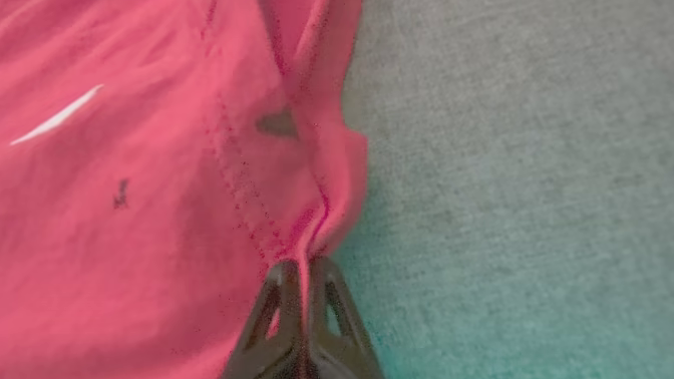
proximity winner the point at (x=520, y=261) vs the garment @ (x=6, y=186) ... the point at (x=520, y=261)
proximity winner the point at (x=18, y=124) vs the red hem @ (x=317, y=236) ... the red hem @ (x=317, y=236)
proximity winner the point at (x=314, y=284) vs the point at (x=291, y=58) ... the point at (x=314, y=284)
